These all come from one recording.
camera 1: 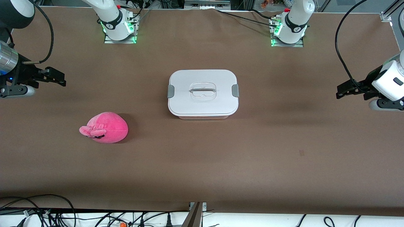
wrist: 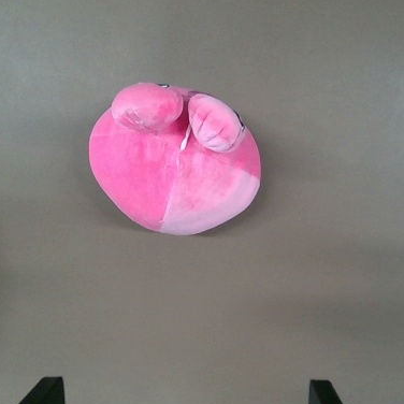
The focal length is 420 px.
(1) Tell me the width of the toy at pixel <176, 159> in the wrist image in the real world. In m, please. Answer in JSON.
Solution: {"value_m": 0.175}
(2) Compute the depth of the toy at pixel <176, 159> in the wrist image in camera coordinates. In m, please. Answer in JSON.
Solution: {"value_m": 0.379}
